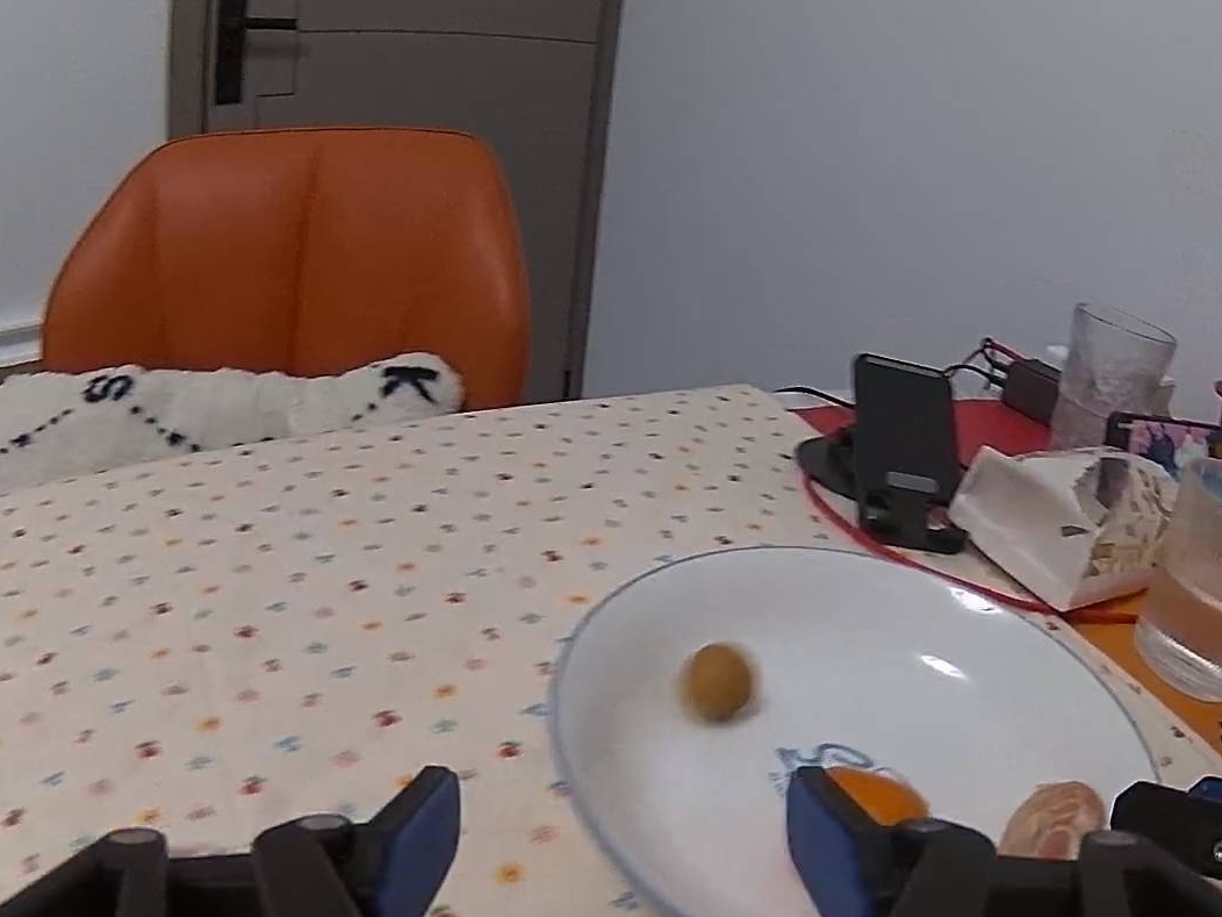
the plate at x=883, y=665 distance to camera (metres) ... 0.327
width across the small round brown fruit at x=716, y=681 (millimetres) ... 26
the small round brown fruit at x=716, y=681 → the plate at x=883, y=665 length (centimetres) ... 7.7
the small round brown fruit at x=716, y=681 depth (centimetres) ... 29.4
